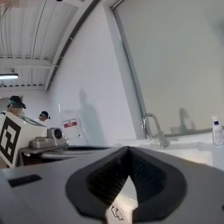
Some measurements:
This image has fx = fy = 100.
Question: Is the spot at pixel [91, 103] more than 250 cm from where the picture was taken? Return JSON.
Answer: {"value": false}

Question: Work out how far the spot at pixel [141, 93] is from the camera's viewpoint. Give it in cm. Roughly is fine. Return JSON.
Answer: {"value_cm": 86}

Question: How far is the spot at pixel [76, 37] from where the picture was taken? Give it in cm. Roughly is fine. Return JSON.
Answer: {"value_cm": 142}

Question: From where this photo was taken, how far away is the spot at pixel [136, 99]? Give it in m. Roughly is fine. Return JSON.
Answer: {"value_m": 0.89}

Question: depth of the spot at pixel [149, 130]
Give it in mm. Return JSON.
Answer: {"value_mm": 862}

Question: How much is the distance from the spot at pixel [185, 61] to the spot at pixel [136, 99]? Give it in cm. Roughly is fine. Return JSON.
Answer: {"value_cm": 52}

